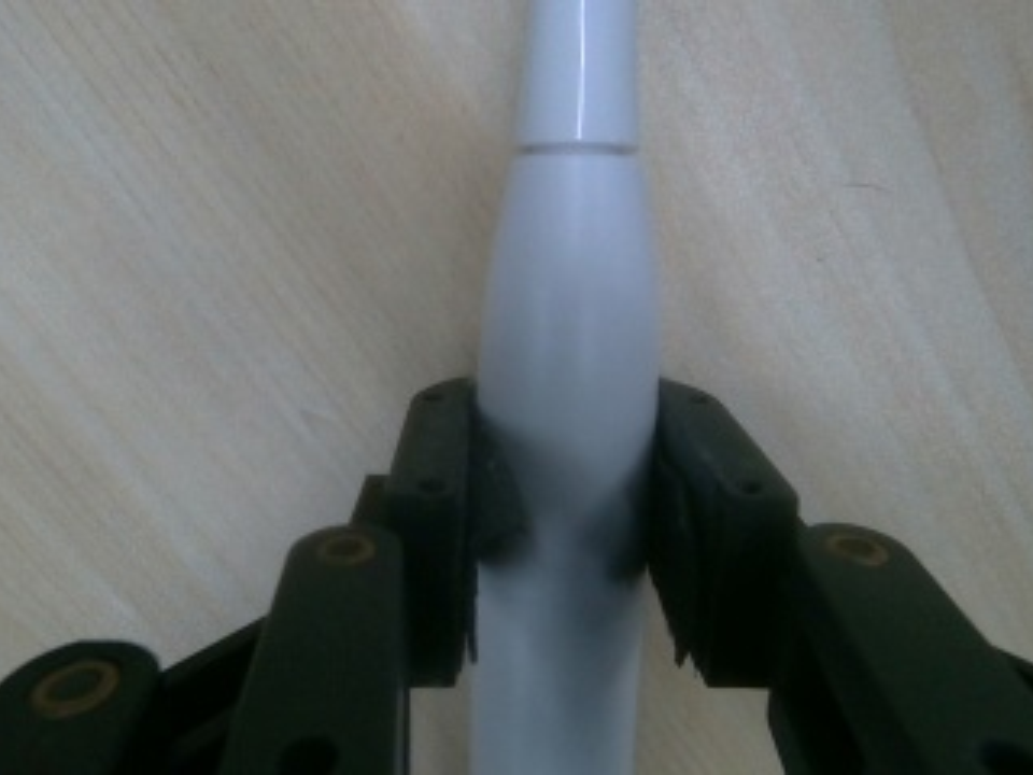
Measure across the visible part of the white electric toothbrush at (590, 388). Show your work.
True size ~ 2.2 cm
Edges: (478, 384), (655, 391)
Size in pixels = sqrt((655 - 478)**2 + (391 - 384)**2) = 177 px
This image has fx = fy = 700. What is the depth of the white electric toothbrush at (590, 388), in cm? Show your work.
Distance = focal length * true size / size in pixels = 700 * 2.2 / 177 = 8.7 cm
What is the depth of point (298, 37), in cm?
10.3
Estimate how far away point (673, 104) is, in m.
0.104
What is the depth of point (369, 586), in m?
0.064
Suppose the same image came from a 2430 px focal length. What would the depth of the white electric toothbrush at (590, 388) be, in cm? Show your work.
Distance = focal length * true size / size in pixels = 2430 * 2.2 / 177 = 30.2 cm
